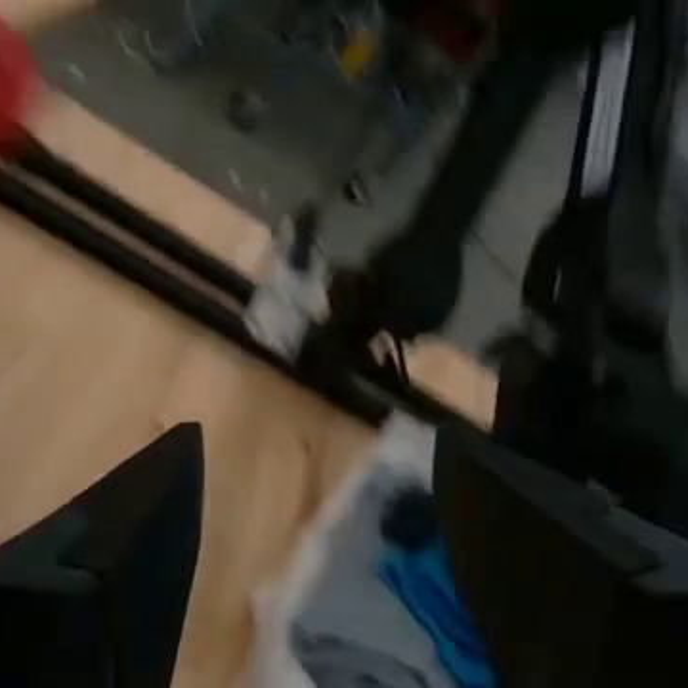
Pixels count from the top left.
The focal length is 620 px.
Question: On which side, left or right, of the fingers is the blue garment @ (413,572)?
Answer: Right.

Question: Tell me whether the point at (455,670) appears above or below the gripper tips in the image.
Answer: Below.

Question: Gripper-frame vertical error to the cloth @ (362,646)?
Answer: Down 231 mm.

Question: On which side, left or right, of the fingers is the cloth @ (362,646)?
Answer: Right.

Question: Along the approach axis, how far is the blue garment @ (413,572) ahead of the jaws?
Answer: 230 mm.

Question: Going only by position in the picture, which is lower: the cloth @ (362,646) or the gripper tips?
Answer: The cloth @ (362,646).

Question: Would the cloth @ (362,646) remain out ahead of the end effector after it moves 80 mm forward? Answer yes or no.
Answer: Yes.

